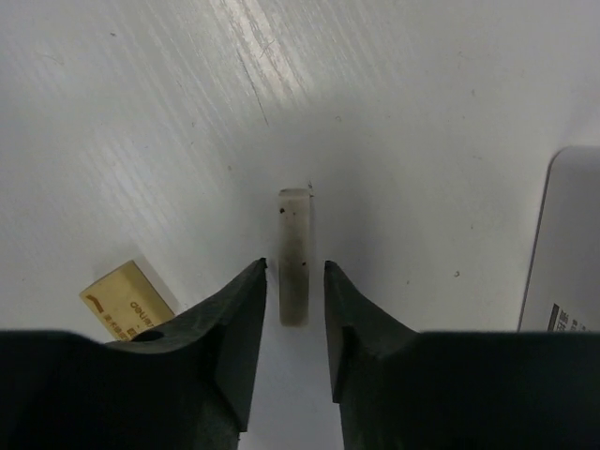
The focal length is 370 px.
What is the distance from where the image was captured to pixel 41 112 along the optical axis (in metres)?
0.139

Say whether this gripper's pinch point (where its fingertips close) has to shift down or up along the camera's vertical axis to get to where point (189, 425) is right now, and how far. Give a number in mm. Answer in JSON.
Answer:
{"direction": "down", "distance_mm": 19}

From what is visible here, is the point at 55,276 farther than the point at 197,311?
Yes

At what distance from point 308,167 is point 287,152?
0.011 metres

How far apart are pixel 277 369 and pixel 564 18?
0.190 metres

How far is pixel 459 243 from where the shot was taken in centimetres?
16.2

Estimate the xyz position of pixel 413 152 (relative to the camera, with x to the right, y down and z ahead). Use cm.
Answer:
(4.3, -2.9, 15.1)

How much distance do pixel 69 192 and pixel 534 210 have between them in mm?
197

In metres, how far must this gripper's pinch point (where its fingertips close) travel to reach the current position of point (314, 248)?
0.015

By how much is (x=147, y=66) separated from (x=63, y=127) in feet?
0.135

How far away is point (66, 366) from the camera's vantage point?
0.123 ft

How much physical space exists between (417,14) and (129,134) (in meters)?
0.120

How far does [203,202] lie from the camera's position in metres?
0.151

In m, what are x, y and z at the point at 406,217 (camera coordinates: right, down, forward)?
(0.042, -0.002, 0.158)

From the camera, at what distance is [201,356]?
0.071 meters

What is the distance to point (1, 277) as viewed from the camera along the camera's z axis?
15.5 cm

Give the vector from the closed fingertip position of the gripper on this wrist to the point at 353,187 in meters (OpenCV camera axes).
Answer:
(0.025, -0.033, 0.004)

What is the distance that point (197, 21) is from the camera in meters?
0.134

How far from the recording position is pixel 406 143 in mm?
150

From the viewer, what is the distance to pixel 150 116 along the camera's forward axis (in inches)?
5.58

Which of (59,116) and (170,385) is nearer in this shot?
(170,385)

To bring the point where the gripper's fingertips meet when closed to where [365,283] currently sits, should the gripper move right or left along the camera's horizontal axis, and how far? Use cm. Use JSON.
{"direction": "right", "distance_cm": 3.1}

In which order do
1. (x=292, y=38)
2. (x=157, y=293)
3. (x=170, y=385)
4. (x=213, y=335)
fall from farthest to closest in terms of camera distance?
(x=157, y=293) > (x=292, y=38) > (x=213, y=335) > (x=170, y=385)

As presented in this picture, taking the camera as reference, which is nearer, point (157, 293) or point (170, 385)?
point (170, 385)

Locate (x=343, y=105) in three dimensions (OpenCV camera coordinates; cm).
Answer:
(1.4, -4.6, 14.5)

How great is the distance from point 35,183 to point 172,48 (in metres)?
0.077

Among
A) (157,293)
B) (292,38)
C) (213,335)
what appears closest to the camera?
(213,335)
